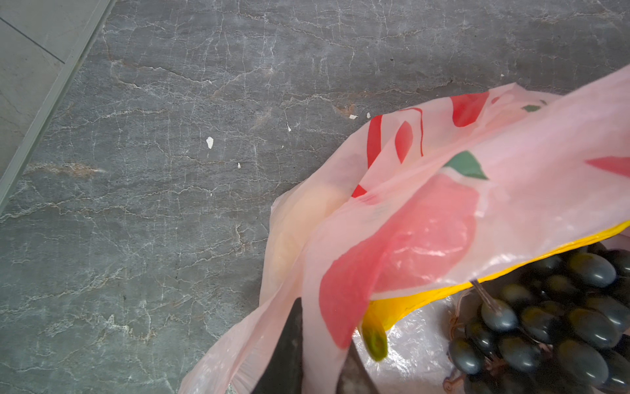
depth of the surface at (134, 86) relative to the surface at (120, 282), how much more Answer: 35 mm
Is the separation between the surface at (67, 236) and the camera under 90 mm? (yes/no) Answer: no
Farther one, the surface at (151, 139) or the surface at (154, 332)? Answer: the surface at (151, 139)
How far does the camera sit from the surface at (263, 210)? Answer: 183 mm
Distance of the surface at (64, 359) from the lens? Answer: 163 mm
